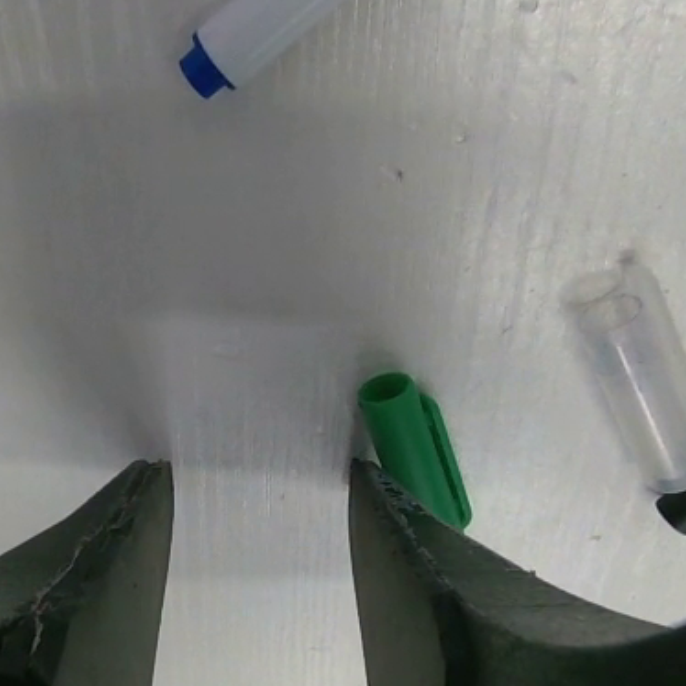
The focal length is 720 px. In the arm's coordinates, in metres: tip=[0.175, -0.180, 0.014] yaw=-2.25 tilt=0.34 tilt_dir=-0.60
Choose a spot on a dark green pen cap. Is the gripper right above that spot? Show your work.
Dark green pen cap: at (406, 426)
Going straight down, the gripper lands at: (258, 467)
Offset right in the image: about 0.028 m
Offset up in the image: about 0.018 m
Image right, in the arm's axes = (cos(yaw), sin(yaw)) = (cos(-2.25), sin(-2.25)) = (-0.628, -0.778)
Image up, in the arm's axes = (-sin(yaw), cos(yaw)) = (0.778, -0.628)
Move = offset right * image right + offset up * image up = 0.028 * (-0.628, -0.778) + 0.018 * (0.778, -0.628) = (-0.004, -0.033) m
Goal = tip + move = (0.175, -0.180) + (-0.004, -0.033) = (0.171, -0.213) m
Length of the move = sqrt((-0.004)^2 + (-0.033)^2) = 0.033 m
Lined up (within 0.02 m)? 0.033 >= 0.02, so no
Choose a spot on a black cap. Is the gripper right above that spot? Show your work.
Black cap: at (679, 508)
Going straight down, the gripper lands at: (258, 467)
Offset right in the image: about 0.082 m
Offset up in the image: about 0.000 m
Image right, in the arm's axes = (cos(yaw), sin(yaw)) = (cos(-2.25), sin(-2.25)) = (-0.628, -0.778)
Image up, in the arm's axes = (-sin(yaw), cos(yaw)) = (0.778, -0.628)
Move = offset right * image right + offset up * image up = 0.082 * (-0.628, -0.778) + 0.000 * (0.778, -0.628) = (-0.051, -0.064) m
Goal = tip + move = (0.175, -0.180) + (-0.051, -0.064) = (0.124, -0.244) m
Length of the move = sqrt((-0.051)^2 + (-0.064)^2) = 0.082 m
Lined up (within 0.02 m)? 0.082 >= 0.02, so no
